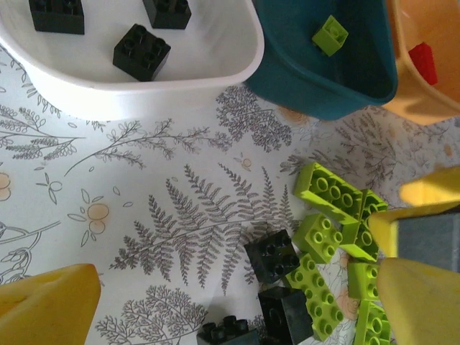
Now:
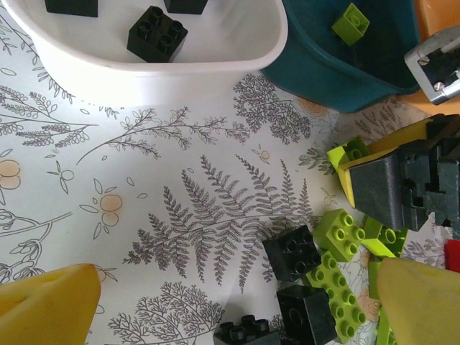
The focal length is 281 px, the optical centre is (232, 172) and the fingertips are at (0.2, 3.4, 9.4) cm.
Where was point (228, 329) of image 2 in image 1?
[210, 329]
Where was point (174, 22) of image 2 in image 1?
[157, 39]
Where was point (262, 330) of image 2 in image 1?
[242, 330]
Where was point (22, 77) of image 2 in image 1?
[12, 94]
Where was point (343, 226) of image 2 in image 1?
[322, 229]
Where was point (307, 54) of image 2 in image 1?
[284, 68]
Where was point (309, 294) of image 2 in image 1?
[288, 294]
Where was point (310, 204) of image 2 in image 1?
[290, 209]
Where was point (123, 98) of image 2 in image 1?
[108, 112]
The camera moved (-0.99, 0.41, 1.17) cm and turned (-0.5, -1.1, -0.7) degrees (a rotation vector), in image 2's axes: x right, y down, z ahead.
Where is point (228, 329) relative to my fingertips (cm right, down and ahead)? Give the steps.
Same point in image 1: (210, 329)
Lens distortion: small
With the camera's turn undone = (210, 329) rotated by (0.5, 1.1, 0.7) degrees = (214, 325)
Disparity in x = 214 - 228 = -14 px
Pixels from centre = 214 - 232 = -18 px
Depth = (focal length × move right - pixels from centre × move ahead) / disparity = (281 × (-0.99) - (-18) × 1.17) / (-14) = (-278.19 - (-21.06)) / (-14) = -257.13 / (-14) = 18.4 cm
Right of the camera = (x - centre x) × depth / focal length = (228 - 232) × 18.4 / 281 = -0.3 cm
Down from the camera = (y - centre y) × depth / focal length = (329 - 172) × 18.4 / 281 = 10.3 cm
From the fingertips = (right, down, depth) - fingertips = (-0.3, 10.3, 18.4) - (0.2, 3.4, 9.4) = (-0.5, 6.9, 9.0) cm
Is that point where the fingertips would close? no
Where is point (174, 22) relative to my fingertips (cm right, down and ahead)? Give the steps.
Same point in image 1: (157, 39)
Lens distortion: small
With the camera's turn undone = (157, 39) rotated by (0.5, 1.1, 0.7) degrees = (164, 36)
Disparity in y = 36 - 22 = 14 px
Pixels from centre = 36 - 172 = -136 px
Depth = (focal length × move down - pixels from centre × move ahead) / disparity = (281 × 0.41 - (-136) × 1.17) / 14 = (115.21 - (-159.12)) / 14 = 274.33 / 14 = 19.6 cm
Right of the camera = (x - centre x) × depth / focal length = (174 - 232) × 19.6 / 281 = -4.0 cm
Down from the camera = (y - centre y) × depth / focal length = (22 - 172) × 19.6 / 281 = -10.5 cm
From the fingertips = (right, down, depth) - fingertips = (-4.0, -10.5, 19.6) - (0.2, 3.4, 9.4) = (-4.2, -13.9, 10.2) cm
Is that point where the fingertips would close? no
